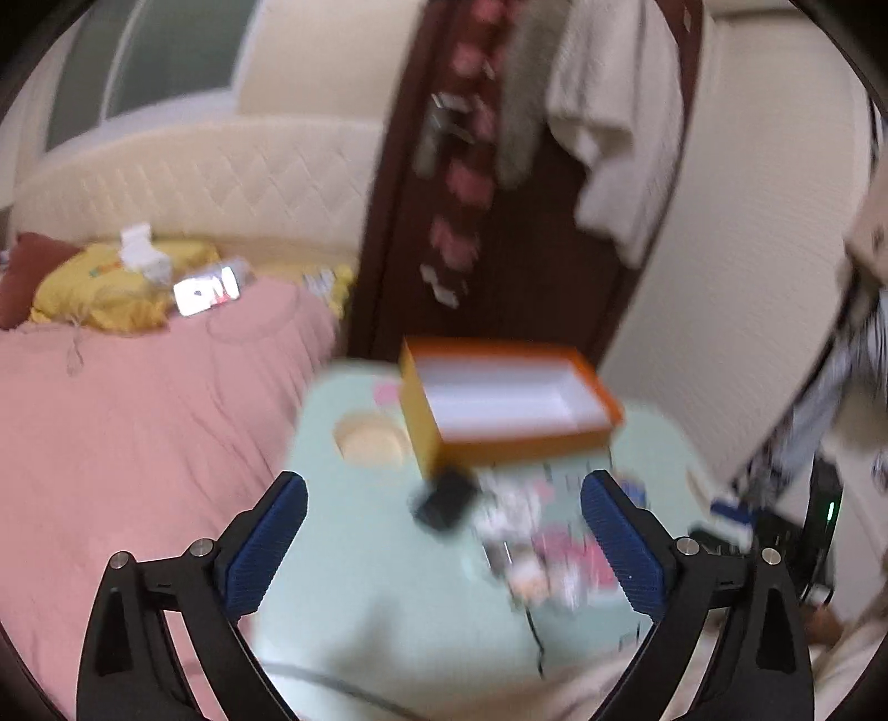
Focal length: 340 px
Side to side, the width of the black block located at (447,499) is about 4.0 centimetres.
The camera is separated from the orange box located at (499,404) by 42.6 centimetres.
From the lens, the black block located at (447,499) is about 26.6 centimetres away.
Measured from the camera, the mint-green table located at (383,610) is 20.2 centimetres away.
